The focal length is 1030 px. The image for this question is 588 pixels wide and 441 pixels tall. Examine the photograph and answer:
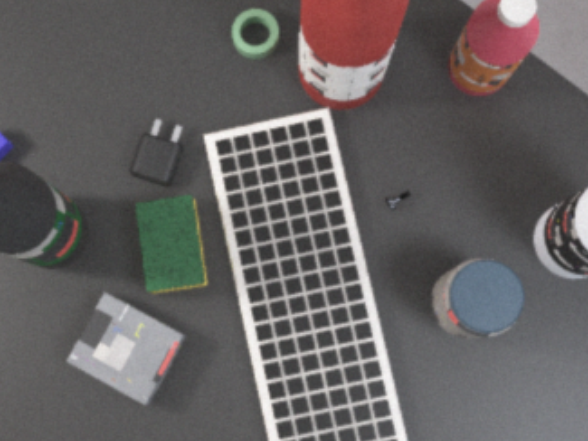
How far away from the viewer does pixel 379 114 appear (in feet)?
3.486

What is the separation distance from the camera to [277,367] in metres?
1.012

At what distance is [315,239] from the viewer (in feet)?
3.373

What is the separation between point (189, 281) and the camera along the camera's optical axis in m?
1.006

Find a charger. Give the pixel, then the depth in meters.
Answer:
[158, 156], 1.033 meters

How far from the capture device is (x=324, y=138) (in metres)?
1.042

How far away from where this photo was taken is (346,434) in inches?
39.52

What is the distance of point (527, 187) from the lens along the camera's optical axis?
3.456 feet

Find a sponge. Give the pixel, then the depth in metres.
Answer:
(170, 244), 1.010 metres

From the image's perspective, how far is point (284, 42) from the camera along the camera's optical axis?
1072mm

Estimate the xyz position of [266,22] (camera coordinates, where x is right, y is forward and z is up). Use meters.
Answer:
(-0.028, 1.060, 0.205)

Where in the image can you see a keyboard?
(306, 300)

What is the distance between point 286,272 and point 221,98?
7.63 inches

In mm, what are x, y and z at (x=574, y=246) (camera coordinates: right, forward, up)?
(244, 920, -22)

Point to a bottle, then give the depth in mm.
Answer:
(17, 214), 827 mm
